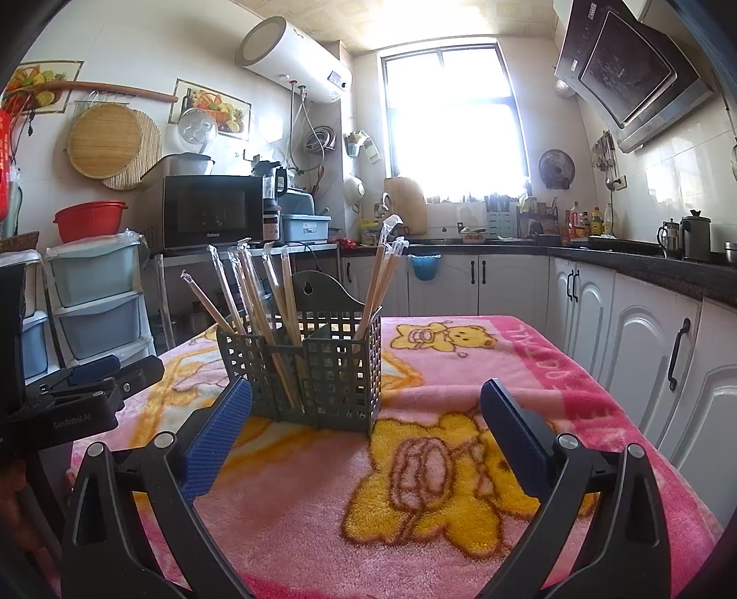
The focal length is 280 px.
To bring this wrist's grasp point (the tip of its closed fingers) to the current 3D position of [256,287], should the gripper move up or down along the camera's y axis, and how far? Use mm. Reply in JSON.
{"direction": "up", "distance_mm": 52}

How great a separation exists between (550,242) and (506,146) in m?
0.906

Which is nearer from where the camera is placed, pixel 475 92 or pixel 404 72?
pixel 475 92

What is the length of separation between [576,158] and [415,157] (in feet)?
4.364

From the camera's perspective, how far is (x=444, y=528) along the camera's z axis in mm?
147

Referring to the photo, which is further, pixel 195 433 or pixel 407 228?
pixel 407 228

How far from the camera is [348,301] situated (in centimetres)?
32.2

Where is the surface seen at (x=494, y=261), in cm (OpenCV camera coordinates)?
(70.1, -22.3, 142.1)

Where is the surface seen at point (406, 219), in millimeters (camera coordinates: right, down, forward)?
(309, -642, 2094)

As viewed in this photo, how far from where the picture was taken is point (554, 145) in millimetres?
1515

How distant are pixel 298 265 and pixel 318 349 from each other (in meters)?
1.736

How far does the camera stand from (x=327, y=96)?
1.711 metres

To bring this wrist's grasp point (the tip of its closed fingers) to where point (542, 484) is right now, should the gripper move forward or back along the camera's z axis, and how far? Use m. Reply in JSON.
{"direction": "back", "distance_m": 0.074}

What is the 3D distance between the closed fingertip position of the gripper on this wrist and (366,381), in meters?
0.135

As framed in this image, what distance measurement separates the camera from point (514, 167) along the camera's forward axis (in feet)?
5.850

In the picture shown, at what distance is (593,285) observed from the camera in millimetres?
714

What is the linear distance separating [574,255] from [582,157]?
1320 millimetres

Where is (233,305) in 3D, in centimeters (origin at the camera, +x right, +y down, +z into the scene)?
(-15.2, 0.3, 30.0)

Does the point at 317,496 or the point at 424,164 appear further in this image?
the point at 424,164

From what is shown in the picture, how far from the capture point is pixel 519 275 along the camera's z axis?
4.508 ft

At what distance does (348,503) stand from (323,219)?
1.632 metres

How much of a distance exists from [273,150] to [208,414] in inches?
77.96

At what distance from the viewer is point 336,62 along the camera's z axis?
1.499 meters

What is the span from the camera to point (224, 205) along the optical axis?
89.2 centimetres

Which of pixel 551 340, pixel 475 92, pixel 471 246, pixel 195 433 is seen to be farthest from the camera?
pixel 475 92

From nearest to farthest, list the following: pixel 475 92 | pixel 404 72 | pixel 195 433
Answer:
pixel 195 433 → pixel 475 92 → pixel 404 72

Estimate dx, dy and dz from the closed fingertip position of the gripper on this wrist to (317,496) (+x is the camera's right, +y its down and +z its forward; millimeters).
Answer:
(-40, 120, 58)
